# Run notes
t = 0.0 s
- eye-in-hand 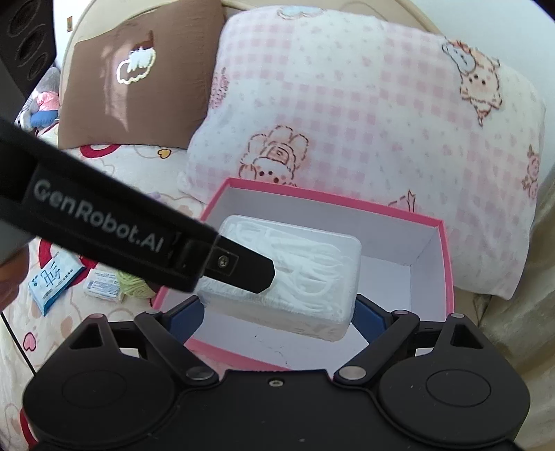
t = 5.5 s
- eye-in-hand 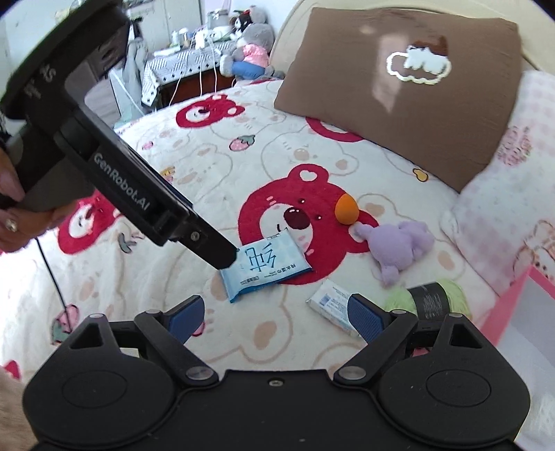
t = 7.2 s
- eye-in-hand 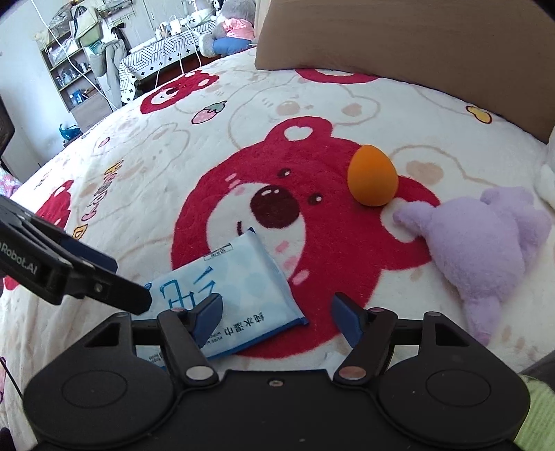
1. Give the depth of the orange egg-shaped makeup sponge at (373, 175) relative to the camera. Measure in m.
0.170m
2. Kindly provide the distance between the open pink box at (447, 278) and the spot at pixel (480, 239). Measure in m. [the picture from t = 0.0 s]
0.136m
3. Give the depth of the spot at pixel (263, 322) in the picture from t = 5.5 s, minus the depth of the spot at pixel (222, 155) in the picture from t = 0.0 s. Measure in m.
-0.071m
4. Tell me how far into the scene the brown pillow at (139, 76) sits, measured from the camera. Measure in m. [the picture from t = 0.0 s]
0.407m
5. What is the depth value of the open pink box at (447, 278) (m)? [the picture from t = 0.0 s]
0.228m
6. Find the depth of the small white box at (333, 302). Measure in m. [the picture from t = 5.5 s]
0.306m
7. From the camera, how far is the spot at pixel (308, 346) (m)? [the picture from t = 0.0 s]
0.289m
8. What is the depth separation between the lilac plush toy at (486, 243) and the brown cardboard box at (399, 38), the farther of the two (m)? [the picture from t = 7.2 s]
0.127m
